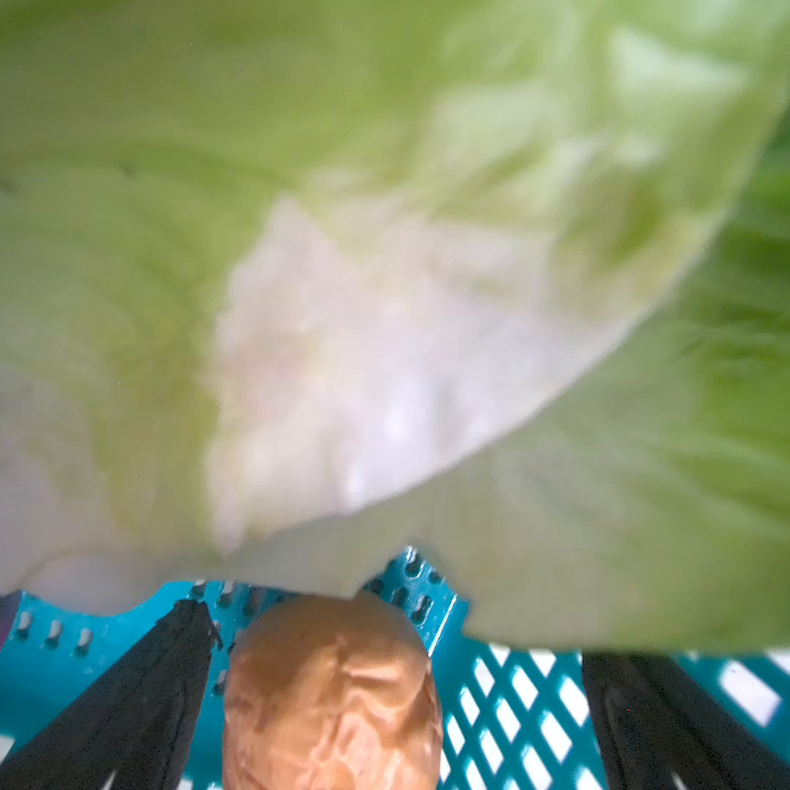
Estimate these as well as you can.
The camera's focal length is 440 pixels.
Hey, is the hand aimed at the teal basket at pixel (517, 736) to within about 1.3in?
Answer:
nope
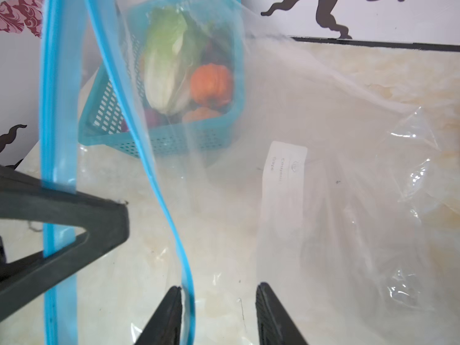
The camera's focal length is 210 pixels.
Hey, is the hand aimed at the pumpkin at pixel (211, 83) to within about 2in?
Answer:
nope
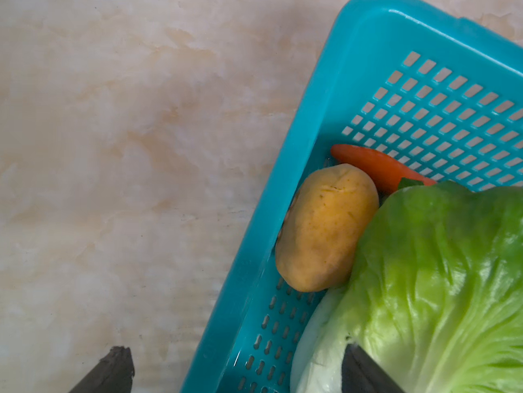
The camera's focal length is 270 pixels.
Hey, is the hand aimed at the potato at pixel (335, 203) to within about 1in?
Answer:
nope
